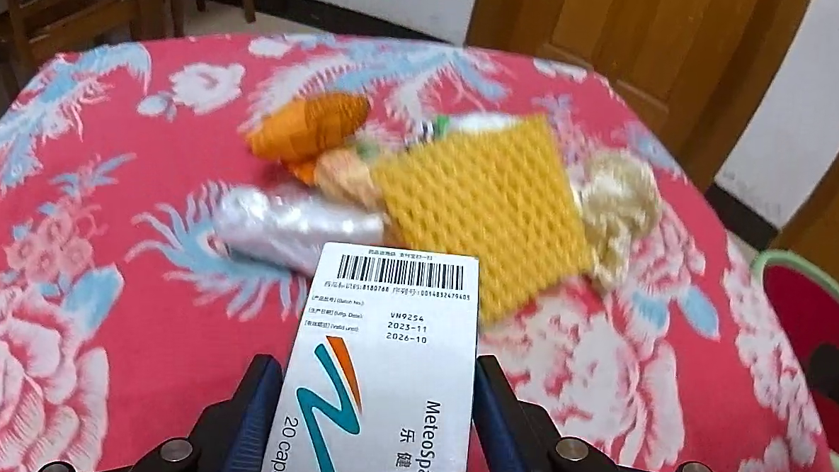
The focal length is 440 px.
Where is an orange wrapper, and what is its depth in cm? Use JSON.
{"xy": [311, 125], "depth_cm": 19.8}
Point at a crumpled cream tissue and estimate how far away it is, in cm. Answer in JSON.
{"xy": [619, 207], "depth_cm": 19.2}
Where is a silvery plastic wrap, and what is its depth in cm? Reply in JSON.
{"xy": [290, 225], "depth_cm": 17.2}
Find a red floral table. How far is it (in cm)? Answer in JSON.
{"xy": [106, 193], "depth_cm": 20.8}
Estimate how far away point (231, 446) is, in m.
0.078
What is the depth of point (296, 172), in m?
0.218
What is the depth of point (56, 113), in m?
0.250
